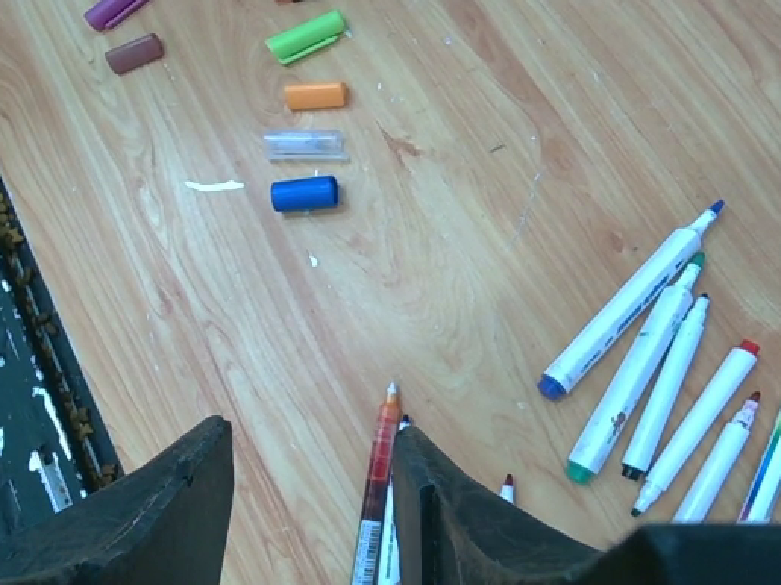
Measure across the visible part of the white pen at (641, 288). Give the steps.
Actual size ≈ 11.3 cm
Edges: (544, 395), (722, 201)
Apparent size = √((722 - 544)² + (395 - 201)²) = 263 px
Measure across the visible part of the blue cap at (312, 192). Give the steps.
Actual size ≈ 3.2 cm
Edges: (272, 196), (337, 191)
Apparent size = √((337 - 272)² + (196 - 191)²) = 65 px
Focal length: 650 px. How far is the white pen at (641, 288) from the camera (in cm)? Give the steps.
Distance from the camera = focal length · actual size / apparent size = 650 · 11.3 / 263 = 27.9 cm
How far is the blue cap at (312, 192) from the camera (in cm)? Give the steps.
Distance from the camera = focal length · actual size / apparent size = 650 · 3.2 / 65 = 32.0 cm
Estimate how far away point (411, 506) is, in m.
0.10
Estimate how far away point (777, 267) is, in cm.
27.4
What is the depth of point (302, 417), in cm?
31.3
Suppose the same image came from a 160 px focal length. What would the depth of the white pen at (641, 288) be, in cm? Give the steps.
Distance from the camera = focal length · actual size / apparent size = 160 · 11.3 / 263 = 6.9 cm
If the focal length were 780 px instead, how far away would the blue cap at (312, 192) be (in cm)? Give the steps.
Distance from the camera = focal length · actual size / apparent size = 780 · 3.2 / 65 = 38.4 cm
